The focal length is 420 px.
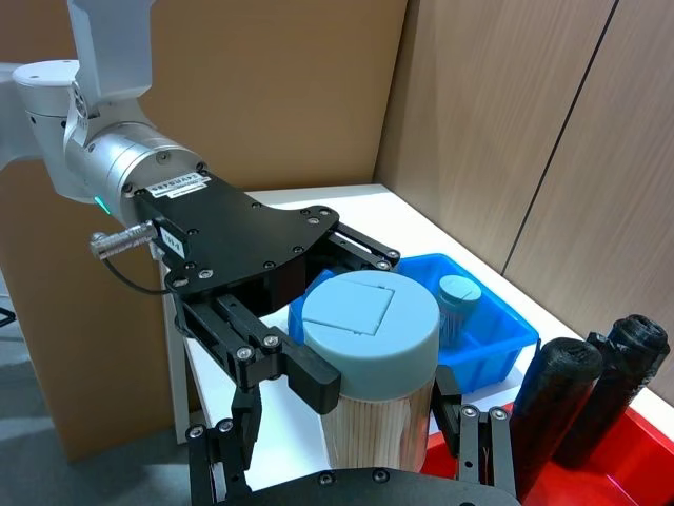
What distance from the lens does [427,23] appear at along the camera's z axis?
744 mm

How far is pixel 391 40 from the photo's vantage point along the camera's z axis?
2.607 ft

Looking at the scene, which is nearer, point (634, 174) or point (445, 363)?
point (445, 363)

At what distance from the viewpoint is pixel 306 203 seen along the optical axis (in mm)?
813

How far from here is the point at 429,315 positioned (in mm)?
134

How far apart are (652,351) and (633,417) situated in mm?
88

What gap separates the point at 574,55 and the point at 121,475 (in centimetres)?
119.8

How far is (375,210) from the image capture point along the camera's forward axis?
83.1 centimetres

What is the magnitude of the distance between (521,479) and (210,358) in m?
0.313

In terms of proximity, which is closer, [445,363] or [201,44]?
[445,363]

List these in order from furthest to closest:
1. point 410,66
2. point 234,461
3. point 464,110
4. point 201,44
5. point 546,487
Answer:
point 410,66 → point 464,110 → point 201,44 → point 546,487 → point 234,461

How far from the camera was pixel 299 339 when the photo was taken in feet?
1.510

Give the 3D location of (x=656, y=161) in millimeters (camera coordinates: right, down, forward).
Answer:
(366, -105, 467)

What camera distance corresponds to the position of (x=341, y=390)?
0.138m

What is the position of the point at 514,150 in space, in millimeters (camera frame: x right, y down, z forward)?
(273, -158, 628)

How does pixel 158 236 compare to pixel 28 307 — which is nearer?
pixel 158 236

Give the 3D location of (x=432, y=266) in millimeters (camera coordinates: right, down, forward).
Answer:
(131, 16, 560)

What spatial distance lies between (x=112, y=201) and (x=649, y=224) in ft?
1.818

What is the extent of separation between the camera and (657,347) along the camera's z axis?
0.316m

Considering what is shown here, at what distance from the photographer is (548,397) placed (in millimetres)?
285

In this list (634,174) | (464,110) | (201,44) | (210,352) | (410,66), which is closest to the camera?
(210,352)

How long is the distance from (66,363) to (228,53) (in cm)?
66.2

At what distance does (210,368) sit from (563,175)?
20.39 inches
